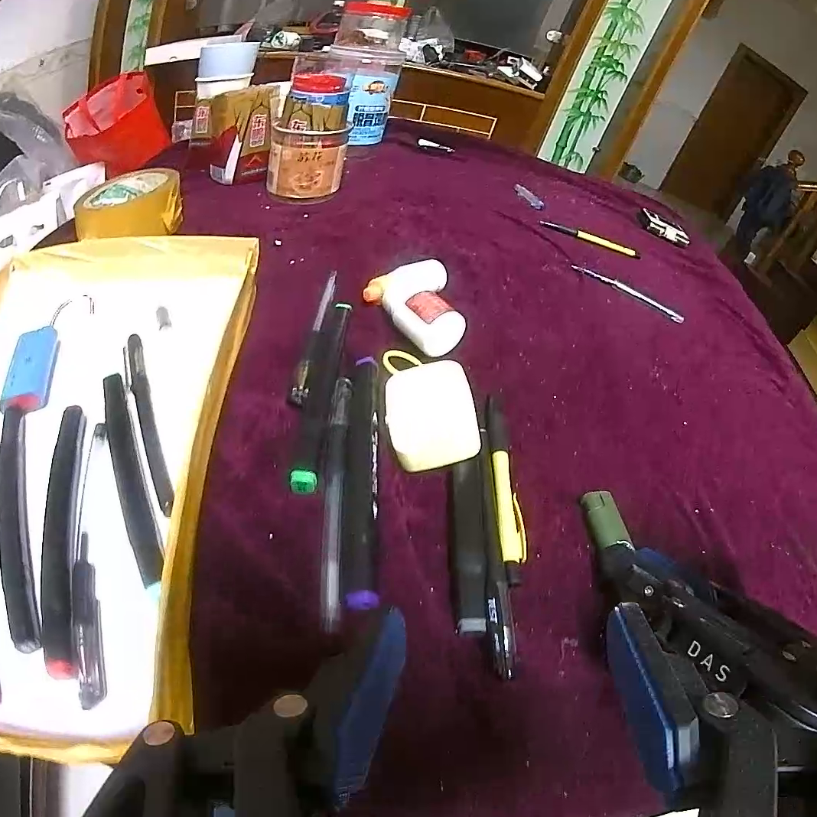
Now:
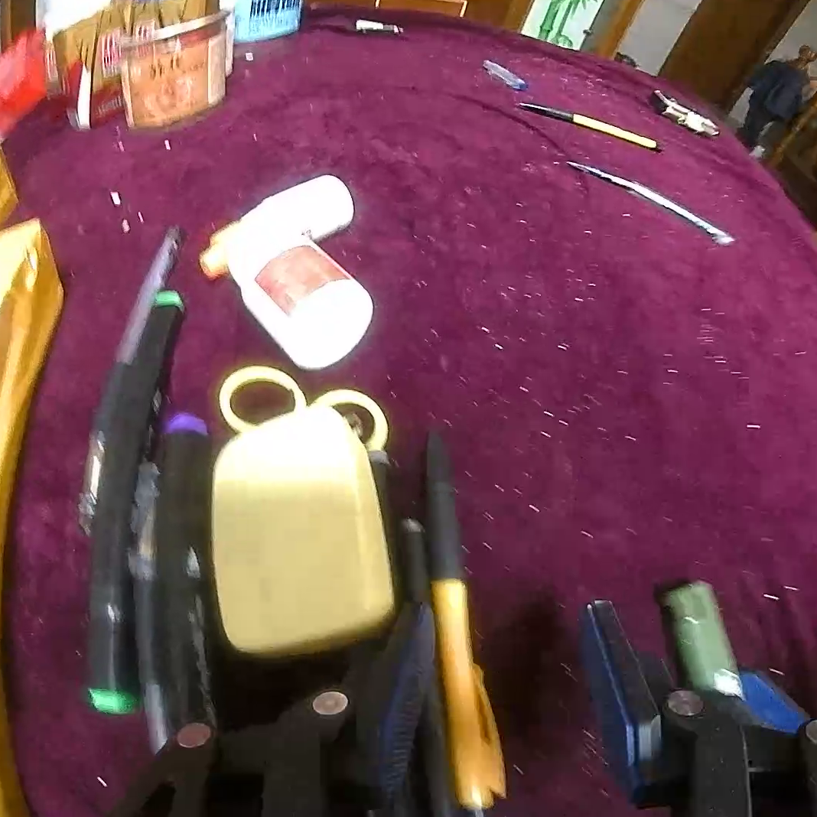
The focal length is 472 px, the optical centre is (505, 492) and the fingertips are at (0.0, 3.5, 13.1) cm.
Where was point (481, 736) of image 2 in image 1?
[515, 528]
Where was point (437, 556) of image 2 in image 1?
[495, 442]
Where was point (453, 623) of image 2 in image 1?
[503, 472]
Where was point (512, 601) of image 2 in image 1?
[532, 480]
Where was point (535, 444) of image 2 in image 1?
[546, 408]
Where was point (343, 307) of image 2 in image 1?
[453, 325]
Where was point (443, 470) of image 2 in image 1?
[498, 408]
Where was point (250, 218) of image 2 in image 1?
[394, 273]
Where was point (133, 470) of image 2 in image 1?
[333, 378]
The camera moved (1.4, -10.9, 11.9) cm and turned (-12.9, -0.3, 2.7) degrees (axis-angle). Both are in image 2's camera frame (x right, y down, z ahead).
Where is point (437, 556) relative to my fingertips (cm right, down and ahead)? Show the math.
In image 1: (495, 442)
Lens distortion: small
Without the rotation = (495, 442) rotated by (12.9, 0.3, -2.7) degrees = (492, 331)
Parallax in y = 331 − 556 = -225 px
Pixels from centre = 331 − 492 = -161 px
Depth = (focal length × move down − pixels from centre × move ahead) / parallax = (472 × (-10.9) − (-161) × 11.9) / (-225) = (-5144.8 − (-1915.9)) / (-225) = -3228.9 / (-225) = 14.4 cm
Right of the camera = (x − centre x) × depth / focal length = (437 − 505) × 14.4 / 472 = -2.1 cm
Down from the camera = (y − centre y) × depth / focal length = (556 − 492) × 14.4 / 472 = 2.0 cm
Offset = (right, down, depth) − fingertips = (-2.1, 2.0, 14.4) − (0.0, 3.5, 13.1) = (-2.1, -1.5, 1.3) cm
Would closing now pinch that exact spot? no
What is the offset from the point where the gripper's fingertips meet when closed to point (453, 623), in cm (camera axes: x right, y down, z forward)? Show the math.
In image 1: (503, 472)
Lens distortion: small
Without the rotation = (503, 472) rotated by (12.9, 0.3, -2.7) degrees = (502, 363)
Parallax in y = 363 − 623 = -260 px
Pixels from centre = 363 − 492 = -129 px
Depth = (focal length × move down − pixels from centre × move ahead) / parallax = (472 × (-10.9) − (-129) × 11.9) / (-260) = (-5144.8 − (-1535.1)) / (-260) = -3609.7 / (-260) = 13.9 cm
Right of the camera = (x − centre x) × depth / focal length = (453 − 505) × 13.9 / 472 = -1.5 cm
Down from the camera = (y − centre y) × depth / focal length = (623 − 492) × 13.9 / 472 = 3.9 cm
Offset = (right, down, depth) − fingertips = (-1.5, 3.9, 13.9) − (0.0, 3.5, 13.1) = (-1.5, 0.4, 0.8) cm
Would closing now pinch that exact spot? maybe
